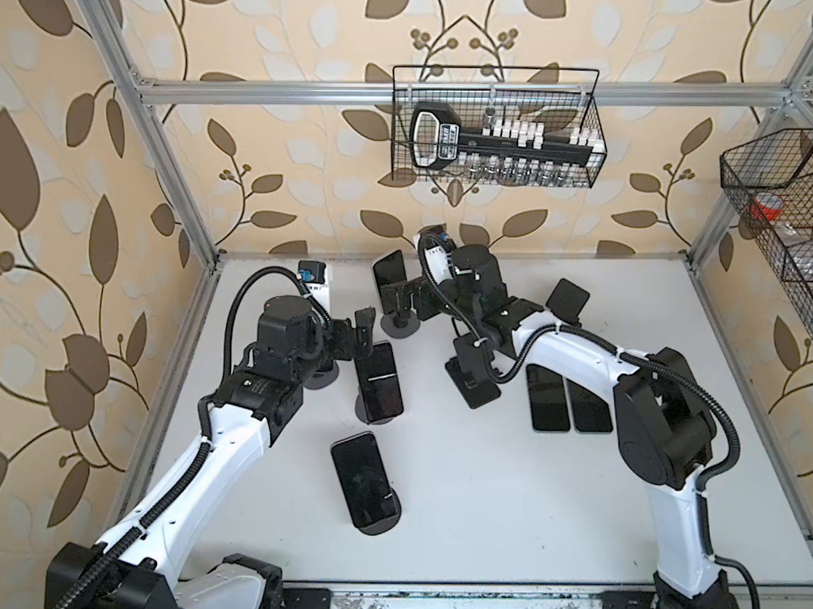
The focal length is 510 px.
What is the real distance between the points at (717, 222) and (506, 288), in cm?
69.7
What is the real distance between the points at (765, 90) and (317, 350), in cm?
93.1
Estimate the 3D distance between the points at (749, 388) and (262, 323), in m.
0.993
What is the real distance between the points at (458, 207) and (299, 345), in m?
0.651
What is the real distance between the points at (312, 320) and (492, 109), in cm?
45.2
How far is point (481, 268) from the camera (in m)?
0.714
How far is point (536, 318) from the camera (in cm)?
69.9
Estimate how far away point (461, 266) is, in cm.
72.3
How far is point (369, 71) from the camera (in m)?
0.924
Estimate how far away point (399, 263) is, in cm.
100.1
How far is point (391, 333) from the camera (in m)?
1.094
